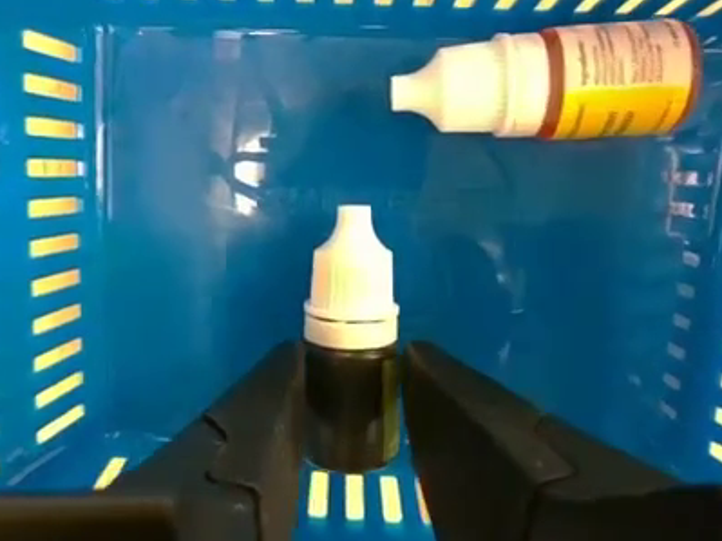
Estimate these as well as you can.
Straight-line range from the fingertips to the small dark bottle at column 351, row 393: 0.5 cm.
